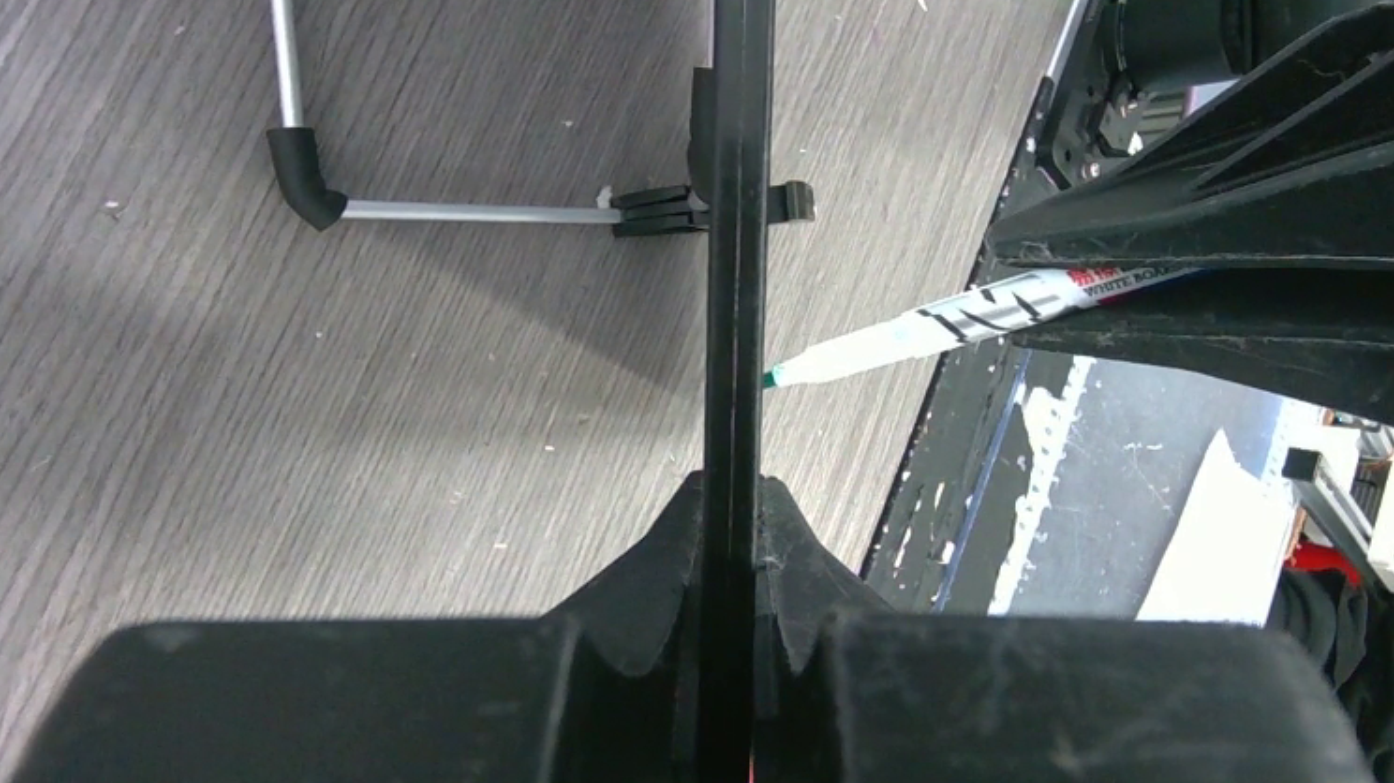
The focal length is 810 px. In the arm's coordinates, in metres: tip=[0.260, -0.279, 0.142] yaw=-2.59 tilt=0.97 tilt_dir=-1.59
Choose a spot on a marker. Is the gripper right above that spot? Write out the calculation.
Marker: pixel (1037, 295)
Where the gripper would land: (475, 416)
Error right in the picture: about 0.054 m
Error up in the picture: about 0.036 m
Picture right, in the arm's axes = (cos(yaw), sin(yaw)) = (cos(-2.59), sin(-2.59)) = (-0.852, -0.524)
Picture up, in the arm's axes = (-sin(yaw), cos(yaw)) = (0.524, -0.852)
Move = error right * picture right + error up * picture up = 0.054 * (-0.852, -0.524) + 0.036 * (0.524, -0.852) = (-0.027, -0.059) m
New position = tip + move = (0.260, -0.279) + (-0.027, -0.059) = (0.233, -0.338) m
Length of the move = sqrt((-0.027)^2 + (-0.059)^2) = 0.065 m
Lined up (within 0.02 m)? 0.065 >= 0.02, so no
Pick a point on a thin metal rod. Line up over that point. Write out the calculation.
Thin metal rod: pixel (287, 55)
Where the gripper would land: (475, 416)
Error right in the picture: about -0.048 m
Error up in the picture: about 0.098 m
Picture right, in the arm's axes = (cos(yaw), sin(yaw)) = (cos(-2.59), sin(-2.59)) = (-0.852, -0.524)
Picture up, in the arm's axes = (-sin(yaw), cos(yaw)) = (0.524, -0.852)
Move = error right * picture right + error up * picture up = -0.048 * (-0.852, -0.524) + 0.098 * (0.524, -0.852) = (0.092, -0.058) m
New position = tip + move = (0.260, -0.279) + (0.092, -0.058) = (0.352, -0.337) m
Length of the move = sqrt(0.092^2 + (-0.058)^2) = 0.109 m
Already lined up (within 0.02 m)? 0.109 >= 0.02, so no
